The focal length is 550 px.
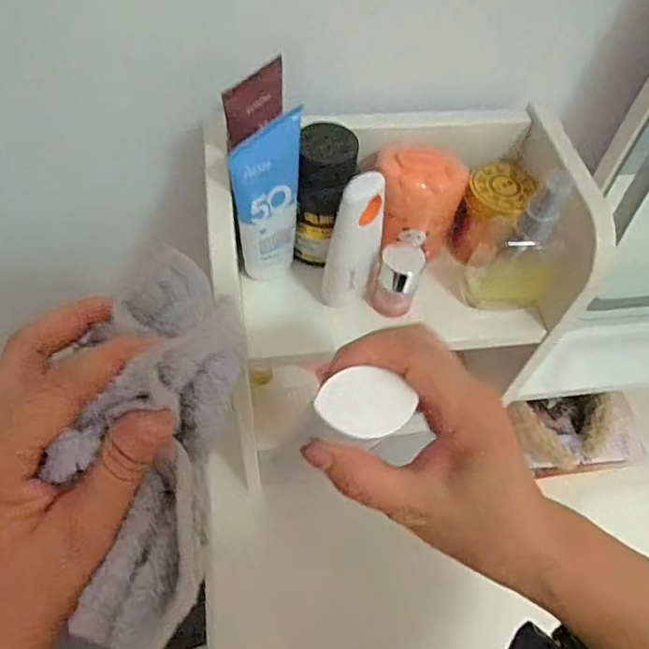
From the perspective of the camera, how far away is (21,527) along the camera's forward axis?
0.637 feet

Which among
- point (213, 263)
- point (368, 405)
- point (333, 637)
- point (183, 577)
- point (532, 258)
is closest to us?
point (183, 577)

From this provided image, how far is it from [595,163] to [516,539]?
33.5 cm

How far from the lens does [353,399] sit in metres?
0.226

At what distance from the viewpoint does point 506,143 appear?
417 mm

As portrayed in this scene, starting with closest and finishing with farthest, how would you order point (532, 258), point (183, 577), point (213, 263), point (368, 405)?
point (183, 577), point (368, 405), point (213, 263), point (532, 258)

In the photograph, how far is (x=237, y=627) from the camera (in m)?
0.545

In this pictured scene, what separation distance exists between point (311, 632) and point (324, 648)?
0.063ft

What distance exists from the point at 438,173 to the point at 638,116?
0.532ft

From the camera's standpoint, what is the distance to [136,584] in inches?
7.68

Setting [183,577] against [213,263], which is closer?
[183,577]

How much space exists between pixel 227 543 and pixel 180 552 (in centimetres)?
40.4

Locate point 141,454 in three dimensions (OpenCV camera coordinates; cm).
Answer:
(-6.7, 4.8, 20.3)

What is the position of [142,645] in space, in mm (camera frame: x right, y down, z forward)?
(-59, 104, 179)

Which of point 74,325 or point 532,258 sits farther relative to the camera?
point 532,258

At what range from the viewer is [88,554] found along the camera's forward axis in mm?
200

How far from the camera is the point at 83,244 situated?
0.792 m

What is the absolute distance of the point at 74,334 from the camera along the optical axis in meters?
0.229

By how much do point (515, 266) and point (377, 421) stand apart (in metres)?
0.215

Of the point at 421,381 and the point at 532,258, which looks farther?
the point at 532,258

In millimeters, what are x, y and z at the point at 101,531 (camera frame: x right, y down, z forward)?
(-82, 76, 202)

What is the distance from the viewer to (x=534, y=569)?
239mm
